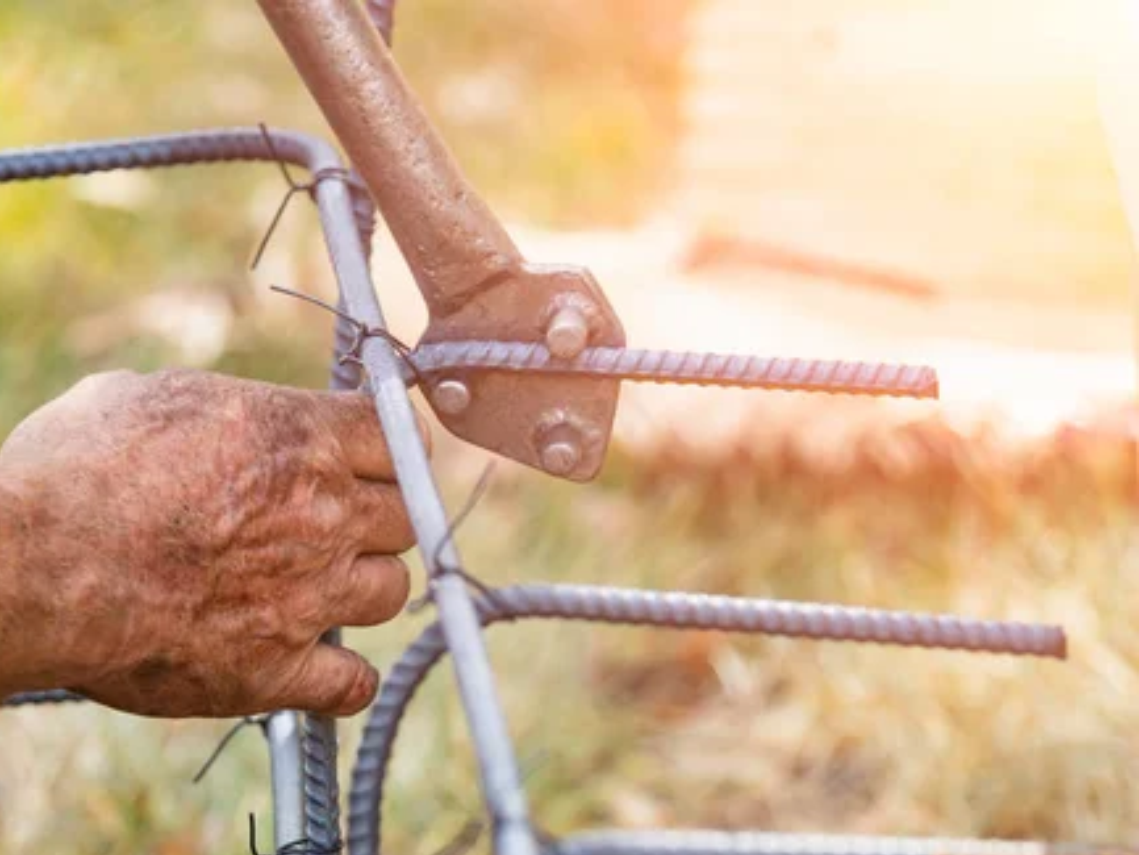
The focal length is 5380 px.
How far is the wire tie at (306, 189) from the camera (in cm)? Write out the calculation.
Edge pixels: (258, 123), (257, 268)
Actual span ~ 3.8 cm
Span in the image = sqrt((258 - 257)**2 + (268 - 123)**2) = 145 px
Distance = focal length * actual span / span in the image = 5380 * 3.8 / 145 = 141.0 cm
